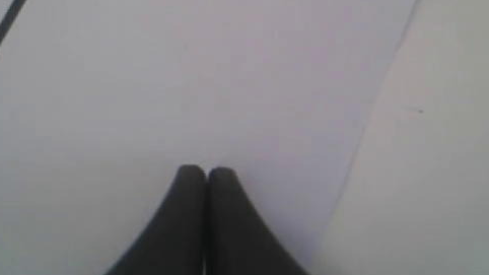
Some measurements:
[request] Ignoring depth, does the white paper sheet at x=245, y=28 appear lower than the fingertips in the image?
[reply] no
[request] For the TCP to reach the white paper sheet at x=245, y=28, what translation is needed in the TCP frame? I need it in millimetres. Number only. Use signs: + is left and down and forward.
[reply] (-10, -41, +39)
